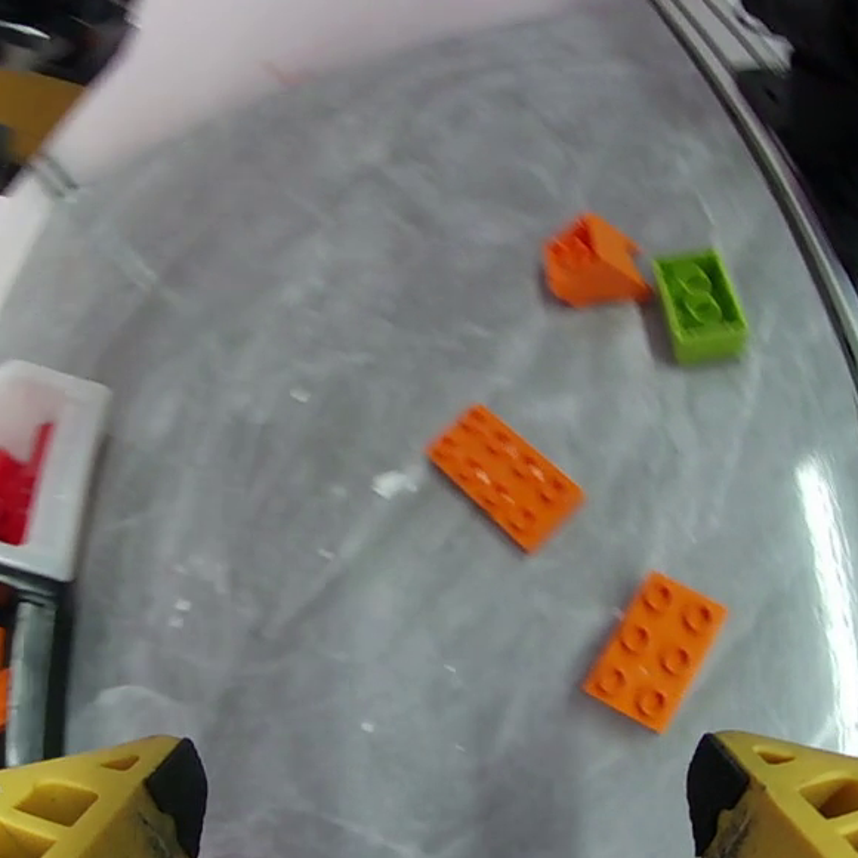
[request] A hand reaching in from which edge of the photo is less likely to knock the green lego near x=700, y=305, right or left?
[reply] left
[request] From the camera's view, to catch the flat orange legos before it topples sideways into the green lego near x=700, y=305, put the support on its right or left side?
[reply] right
[request] Sharing only one half of the picture, left or right, which half would mostly leave out the orange sloped lego near x=592, y=264?
[reply] left
[request] Turn the image a quarter turn counterclockwise. Which of the flat orange legos or the orange sloped lego near x=592, y=264 would then be further right?
[reply] the flat orange legos
